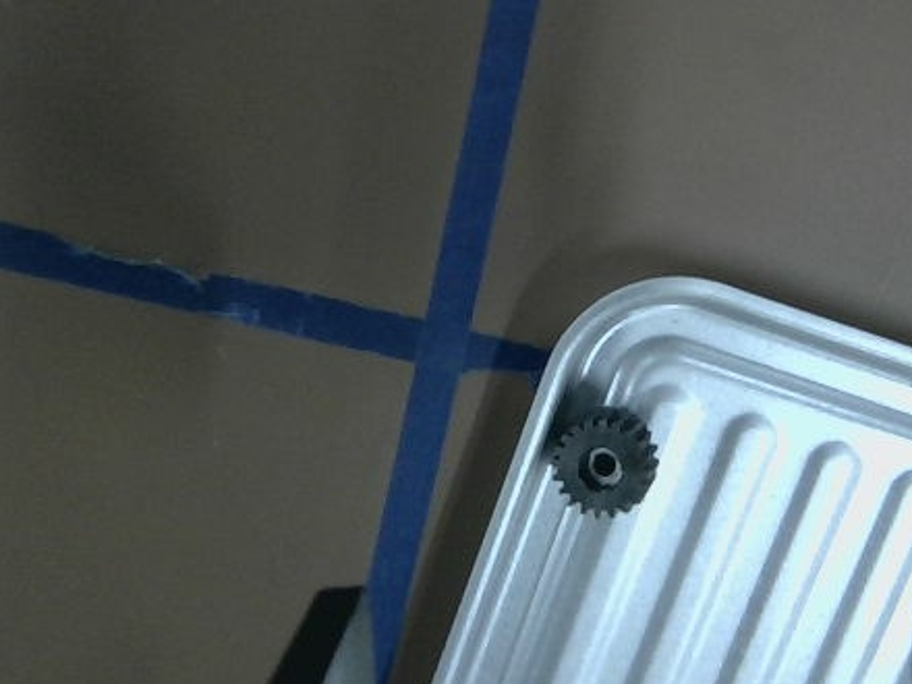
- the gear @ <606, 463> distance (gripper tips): 4.9 cm
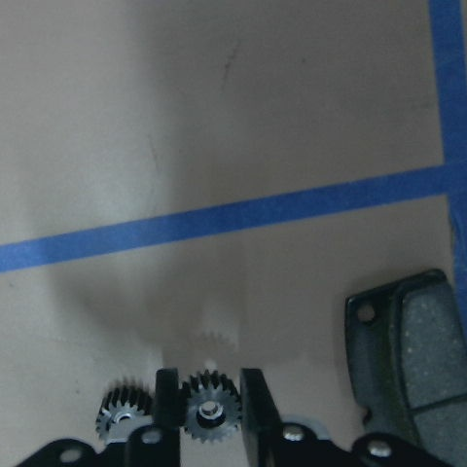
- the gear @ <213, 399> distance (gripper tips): 1.2 cm
